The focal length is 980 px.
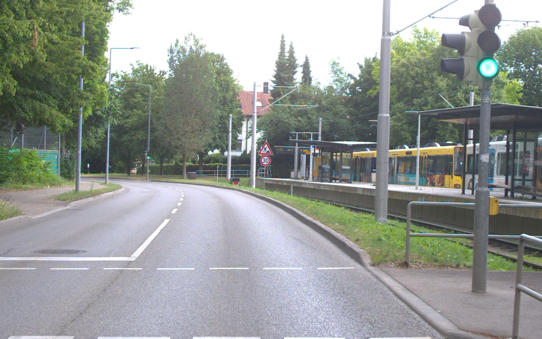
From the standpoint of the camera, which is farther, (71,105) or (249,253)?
(71,105)

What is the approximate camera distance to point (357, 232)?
1866 cm

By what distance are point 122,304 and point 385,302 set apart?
2.86m

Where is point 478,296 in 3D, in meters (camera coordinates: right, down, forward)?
(2.34, 1.42, 11.13)

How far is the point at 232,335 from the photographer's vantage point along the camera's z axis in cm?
869

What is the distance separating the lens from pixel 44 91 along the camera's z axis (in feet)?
106

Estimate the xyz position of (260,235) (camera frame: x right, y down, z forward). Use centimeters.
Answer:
(-22, 134, 1999)

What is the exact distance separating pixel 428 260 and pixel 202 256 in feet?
12.1

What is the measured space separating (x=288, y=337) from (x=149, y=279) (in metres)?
4.33

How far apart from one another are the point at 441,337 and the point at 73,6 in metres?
24.1

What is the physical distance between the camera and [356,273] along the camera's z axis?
13.4 meters

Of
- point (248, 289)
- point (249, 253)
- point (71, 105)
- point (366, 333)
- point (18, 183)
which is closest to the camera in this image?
point (366, 333)

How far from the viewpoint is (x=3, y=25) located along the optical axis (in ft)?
82.6

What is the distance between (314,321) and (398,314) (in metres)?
1.05

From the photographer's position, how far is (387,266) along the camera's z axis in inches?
530

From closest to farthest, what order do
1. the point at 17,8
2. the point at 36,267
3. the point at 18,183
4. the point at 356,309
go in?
the point at 356,309
the point at 36,267
the point at 17,8
the point at 18,183

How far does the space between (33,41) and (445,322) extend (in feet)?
50.5

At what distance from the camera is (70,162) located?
67958 mm

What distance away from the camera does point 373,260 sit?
1413 cm

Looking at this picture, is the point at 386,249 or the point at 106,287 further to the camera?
the point at 386,249

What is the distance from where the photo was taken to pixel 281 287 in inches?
466

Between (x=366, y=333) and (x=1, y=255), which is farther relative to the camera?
(x=1, y=255)

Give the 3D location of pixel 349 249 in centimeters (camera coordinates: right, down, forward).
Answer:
(131, 132, 1640)
